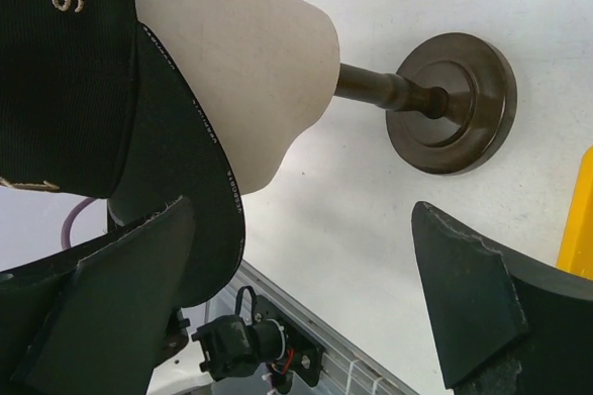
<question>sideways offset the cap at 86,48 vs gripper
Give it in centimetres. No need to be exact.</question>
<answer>The left/right gap between the gripper fingers and the cap at 86,48 measures 9 centimeters to the left.</answer>
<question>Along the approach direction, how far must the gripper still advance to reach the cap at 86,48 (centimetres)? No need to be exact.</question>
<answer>Depth-wise, along the approach, the cap at 86,48 lies in front of the fingers by 6 centimeters.</answer>
